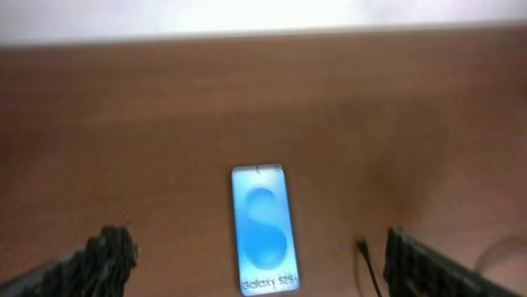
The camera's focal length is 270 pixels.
### how to center the jaws on the phone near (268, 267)? left or right, up or down, how much
Use millimetres. Reply in plain English.
About 5 millimeters right and 208 millimeters down.

### What's the approach-axis offset to the phone from the fingertips, in millimetres? Reply in plain English.
That'd be 164 millimeters.

